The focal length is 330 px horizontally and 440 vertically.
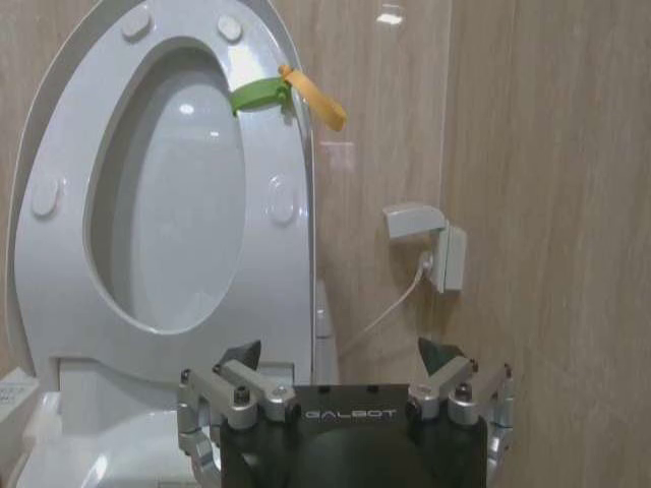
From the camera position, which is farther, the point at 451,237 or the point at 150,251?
the point at 451,237

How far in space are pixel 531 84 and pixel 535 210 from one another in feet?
0.438

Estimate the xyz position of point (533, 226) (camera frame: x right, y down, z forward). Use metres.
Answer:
(0.276, -0.024, 0.442)

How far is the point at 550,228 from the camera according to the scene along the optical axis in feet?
1.343

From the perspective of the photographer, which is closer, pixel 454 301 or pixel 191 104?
pixel 191 104

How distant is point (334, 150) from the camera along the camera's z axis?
725 mm

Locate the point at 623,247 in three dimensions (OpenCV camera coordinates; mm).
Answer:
(283, -1, 315)

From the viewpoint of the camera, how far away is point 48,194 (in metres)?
0.392

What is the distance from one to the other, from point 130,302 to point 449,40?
2.352 feet

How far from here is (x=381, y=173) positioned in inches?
28.71

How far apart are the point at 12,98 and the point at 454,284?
0.973 metres

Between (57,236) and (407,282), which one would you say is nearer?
(57,236)

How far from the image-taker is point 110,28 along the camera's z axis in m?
0.441

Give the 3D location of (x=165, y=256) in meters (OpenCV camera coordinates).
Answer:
(-0.224, 0.007, 0.448)

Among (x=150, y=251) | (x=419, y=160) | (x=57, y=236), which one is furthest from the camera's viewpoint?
(x=419, y=160)

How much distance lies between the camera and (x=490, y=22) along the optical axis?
0.568m

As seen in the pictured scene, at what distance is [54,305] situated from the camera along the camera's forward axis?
391mm

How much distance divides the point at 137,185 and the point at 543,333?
0.556 metres

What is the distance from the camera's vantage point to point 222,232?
1.470ft

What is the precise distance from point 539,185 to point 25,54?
995 millimetres

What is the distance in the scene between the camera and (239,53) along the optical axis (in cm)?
43.6

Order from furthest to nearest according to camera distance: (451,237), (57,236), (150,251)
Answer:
1. (451,237)
2. (150,251)
3. (57,236)

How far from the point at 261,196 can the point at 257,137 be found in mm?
60
